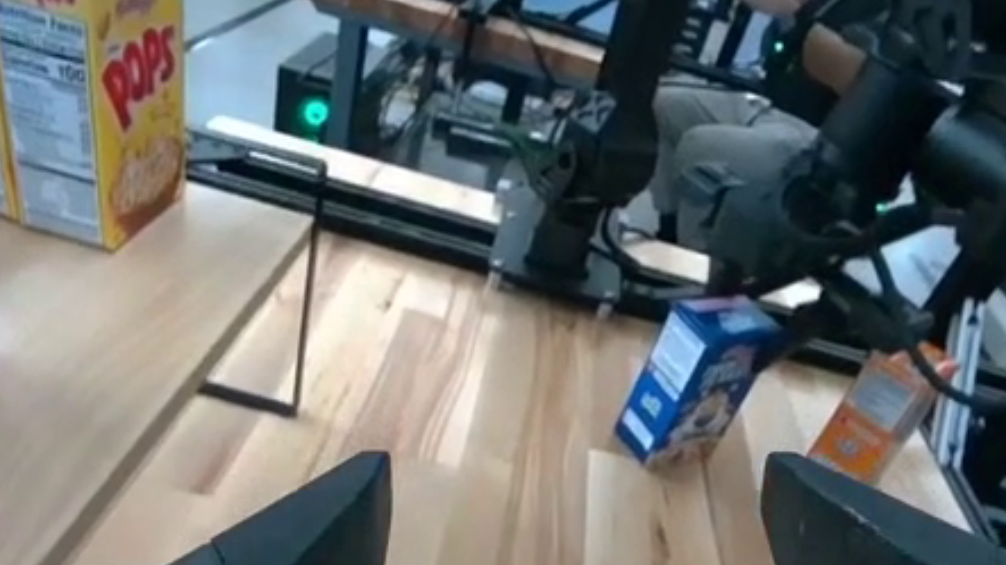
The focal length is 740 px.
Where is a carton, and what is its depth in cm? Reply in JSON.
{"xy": [85, 1], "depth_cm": 27.2}
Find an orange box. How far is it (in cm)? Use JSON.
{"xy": [886, 402], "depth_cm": 50.4}
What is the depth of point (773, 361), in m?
0.518
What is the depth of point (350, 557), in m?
0.087
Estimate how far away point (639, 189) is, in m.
0.654
